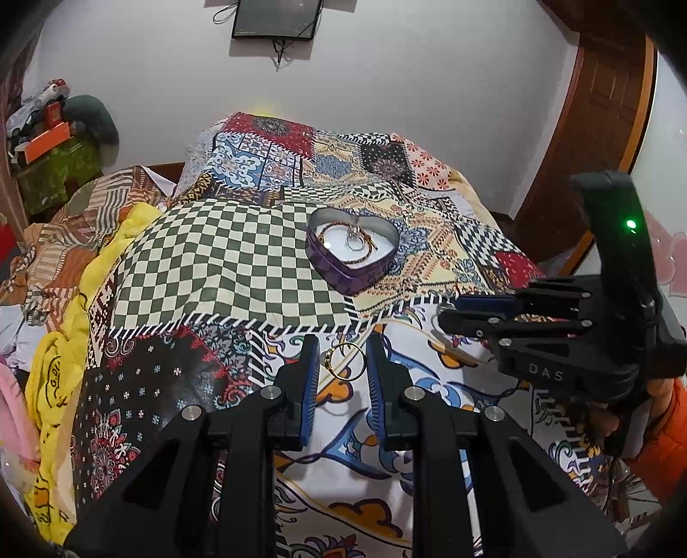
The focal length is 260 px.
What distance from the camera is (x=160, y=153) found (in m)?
1.102

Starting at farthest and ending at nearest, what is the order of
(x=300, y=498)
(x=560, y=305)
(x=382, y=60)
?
(x=382, y=60) > (x=560, y=305) > (x=300, y=498)

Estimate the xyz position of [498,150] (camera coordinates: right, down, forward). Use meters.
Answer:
(1.140, -0.929, 1.541)

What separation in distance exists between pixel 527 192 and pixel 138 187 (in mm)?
2522

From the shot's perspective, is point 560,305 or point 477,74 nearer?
point 560,305

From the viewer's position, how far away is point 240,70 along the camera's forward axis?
93.4 centimetres

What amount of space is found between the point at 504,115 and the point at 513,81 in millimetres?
284

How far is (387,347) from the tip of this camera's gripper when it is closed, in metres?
0.064

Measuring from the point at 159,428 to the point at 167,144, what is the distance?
1.537 m

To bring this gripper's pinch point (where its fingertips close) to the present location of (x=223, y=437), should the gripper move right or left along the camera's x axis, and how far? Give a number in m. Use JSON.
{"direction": "left", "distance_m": 0.035}

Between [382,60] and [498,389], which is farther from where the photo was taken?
[382,60]

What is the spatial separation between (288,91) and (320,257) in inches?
50.28

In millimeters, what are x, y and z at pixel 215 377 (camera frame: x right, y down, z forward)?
(-85, 66, 151)

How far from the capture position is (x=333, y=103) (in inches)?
46.71

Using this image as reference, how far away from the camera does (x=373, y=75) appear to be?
109.5cm

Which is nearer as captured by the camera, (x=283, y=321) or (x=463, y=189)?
(x=283, y=321)

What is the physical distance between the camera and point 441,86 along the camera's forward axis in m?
1.175

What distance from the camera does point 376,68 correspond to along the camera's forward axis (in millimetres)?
1064

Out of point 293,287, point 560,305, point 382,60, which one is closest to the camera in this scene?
point 560,305

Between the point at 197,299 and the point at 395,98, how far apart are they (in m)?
1.498

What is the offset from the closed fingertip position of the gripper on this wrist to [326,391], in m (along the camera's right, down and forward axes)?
(-0.011, 0.040, 0.031)

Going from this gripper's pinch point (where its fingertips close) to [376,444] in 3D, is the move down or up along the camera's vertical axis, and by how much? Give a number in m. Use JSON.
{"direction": "down", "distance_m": 0.057}

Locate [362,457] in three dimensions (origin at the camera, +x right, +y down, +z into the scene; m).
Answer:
(0.010, 0.098, 0.119)

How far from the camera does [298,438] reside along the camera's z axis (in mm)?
65

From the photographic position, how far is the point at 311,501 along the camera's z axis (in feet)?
0.344

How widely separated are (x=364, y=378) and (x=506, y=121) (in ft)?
6.629

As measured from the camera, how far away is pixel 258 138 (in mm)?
524
